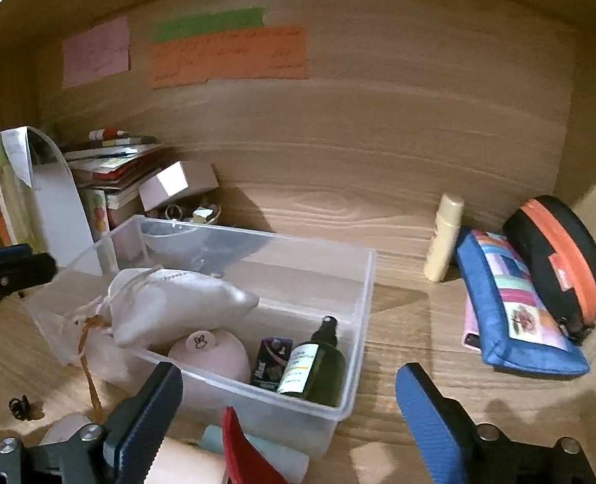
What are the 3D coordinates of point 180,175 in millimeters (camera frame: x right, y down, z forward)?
(-129, -77, 333)

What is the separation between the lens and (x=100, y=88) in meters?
0.37

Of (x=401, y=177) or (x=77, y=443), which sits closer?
(x=77, y=443)

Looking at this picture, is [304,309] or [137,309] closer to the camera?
[137,309]

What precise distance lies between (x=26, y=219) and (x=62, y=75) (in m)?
0.24

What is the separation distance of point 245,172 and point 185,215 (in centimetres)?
9.3

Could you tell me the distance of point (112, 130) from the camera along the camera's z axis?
1.252ft

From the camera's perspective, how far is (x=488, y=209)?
341 mm

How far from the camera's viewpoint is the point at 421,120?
318 mm

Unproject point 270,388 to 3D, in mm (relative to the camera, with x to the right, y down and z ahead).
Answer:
(-20, 109, 220)

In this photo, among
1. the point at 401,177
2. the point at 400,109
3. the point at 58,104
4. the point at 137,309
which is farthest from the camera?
the point at 58,104

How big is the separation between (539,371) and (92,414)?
0.37 meters

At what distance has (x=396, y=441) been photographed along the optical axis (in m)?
0.18

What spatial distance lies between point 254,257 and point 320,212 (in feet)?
0.42

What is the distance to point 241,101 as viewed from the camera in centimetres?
35.2

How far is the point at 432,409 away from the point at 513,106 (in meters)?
0.35

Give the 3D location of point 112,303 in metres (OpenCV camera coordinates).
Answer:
(-0.126, 0.039, 0.188)

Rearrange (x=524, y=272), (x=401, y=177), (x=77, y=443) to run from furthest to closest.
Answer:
(x=401, y=177)
(x=524, y=272)
(x=77, y=443)

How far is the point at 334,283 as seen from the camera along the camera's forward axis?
0.967 ft

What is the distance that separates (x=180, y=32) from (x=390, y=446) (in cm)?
47.8

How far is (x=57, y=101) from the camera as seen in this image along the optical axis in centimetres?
38.0

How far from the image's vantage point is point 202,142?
1.267 ft

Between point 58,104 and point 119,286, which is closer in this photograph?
point 119,286
